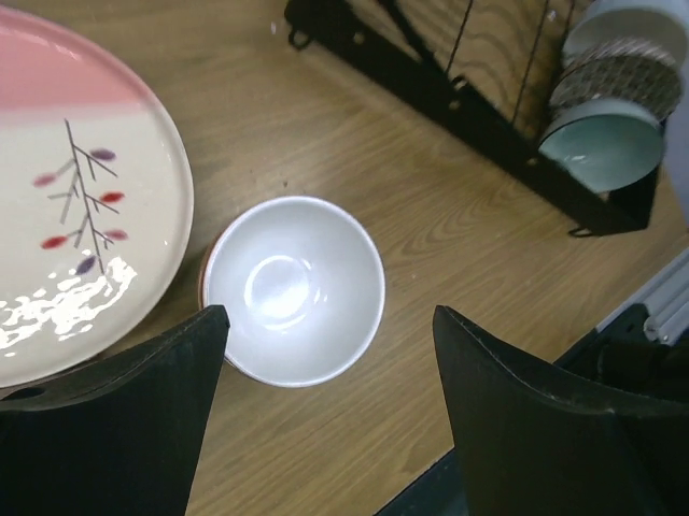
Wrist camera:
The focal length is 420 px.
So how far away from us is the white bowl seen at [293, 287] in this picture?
approximately 30cm
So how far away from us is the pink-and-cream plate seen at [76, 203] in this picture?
approximately 24cm
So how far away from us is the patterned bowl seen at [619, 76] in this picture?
approximately 39cm
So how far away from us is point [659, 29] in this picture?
approximately 40cm
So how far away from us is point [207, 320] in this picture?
approximately 13cm
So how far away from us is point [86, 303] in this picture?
approximately 24cm
